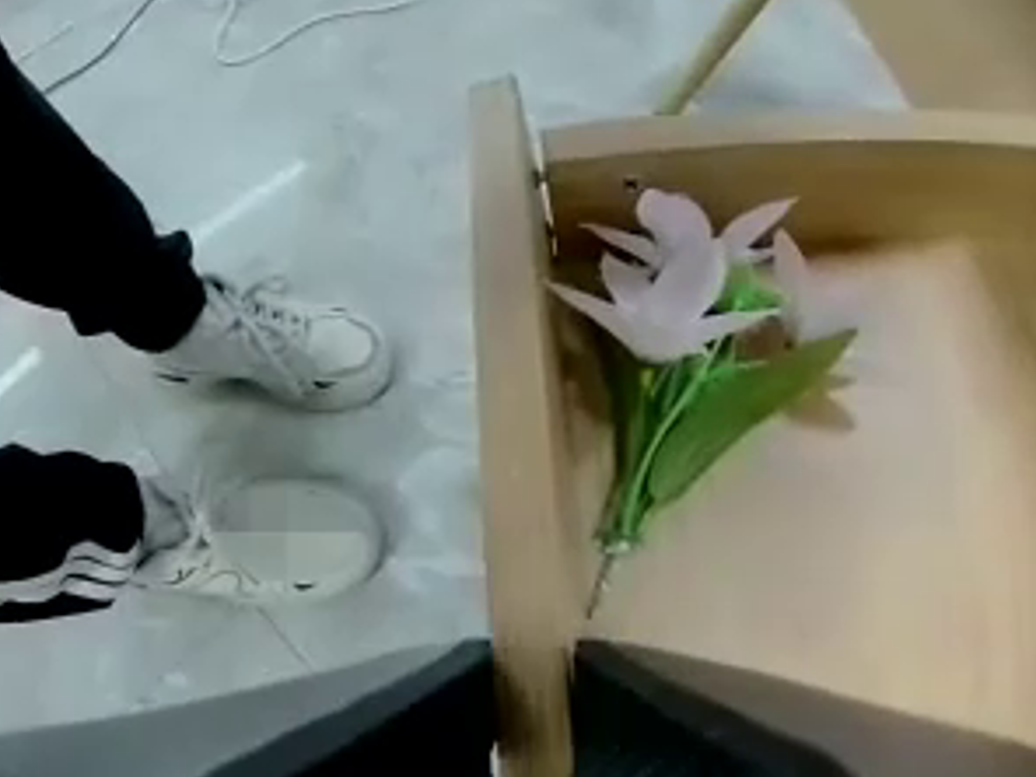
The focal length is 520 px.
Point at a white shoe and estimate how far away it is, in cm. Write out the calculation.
Location: (316, 358)
Endpoints: (194, 326), (389, 366)
Span in the image = √((389 − 194)² + (366 − 326)²) = 199 px
True span ≈ 16.9 cm
Depth = focal length × true span ÷ span in the image = 520 × 16.9 ÷ 199 = 44.2 cm
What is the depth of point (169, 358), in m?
0.397
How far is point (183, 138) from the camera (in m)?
0.573
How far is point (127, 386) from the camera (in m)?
0.454
